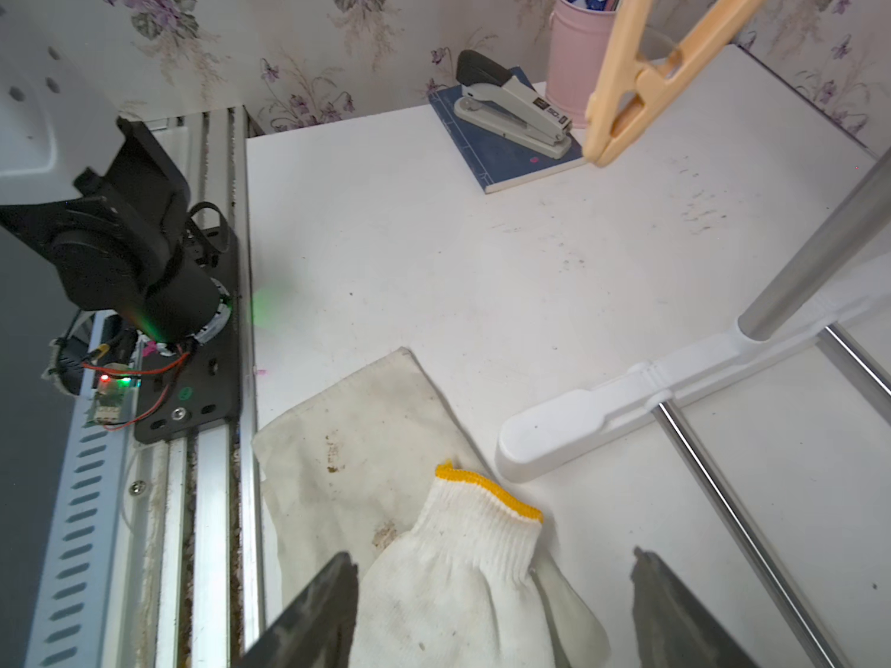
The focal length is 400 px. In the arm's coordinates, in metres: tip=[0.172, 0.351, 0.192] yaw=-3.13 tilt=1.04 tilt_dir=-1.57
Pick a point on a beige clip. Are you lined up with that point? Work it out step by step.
Beige clip: pixel (630, 74)
Spot straight below the gripper: (484, 604)
Error right in the image ≈ 0.048 m
Error up in the image ≈ 0.138 m
Image right, in the arm's axes = (cos(yaw), sin(yaw)) = (cos(-3.13), sin(-3.13)) = (-1.000, -0.012)
Image up, in the arm's axes = (-sin(yaw), cos(yaw)) = (0.012, -1.000)
Move = error right × image right + error up × image up = 0.048 × (-1.000, -0.012) + 0.138 × (0.012, -1.000) = (-0.046, -0.139) m
New position = tip + move = (0.172, 0.351) + (-0.046, -0.139) = (0.126, 0.212) m
Length of the move = √((-0.046)² + (-0.139)²) = 0.146 m
Lined up (within 0.02 m)? 0.146 ≥ 0.02, so no
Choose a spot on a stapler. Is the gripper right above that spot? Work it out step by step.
Stapler: pixel (536, 125)
Spot straight below the gripper: (484, 604)
Error right in the image ≈ 0.051 m
Error up in the image ≈ 0.419 m
Image right, in the arm's axes = (cos(yaw), sin(yaw)) = (cos(-3.13), sin(-3.13)) = (-1.000, -0.012)
Image up, in the arm's axes = (-sin(yaw), cos(yaw)) = (0.012, -1.000)
Move = error right × image right + error up × image up = 0.051 × (-1.000, -0.012) + 0.419 × (0.012, -1.000) = (-0.046, -0.420) m
New position = tip + move = (0.172, 0.351) + (-0.046, -0.420) = (0.126, -0.069) m
Length of the move = √((-0.046)² + (-0.420)²) = 0.423 m
Lined up (within 0.02 m)? 0.423 ≥ 0.02, so no
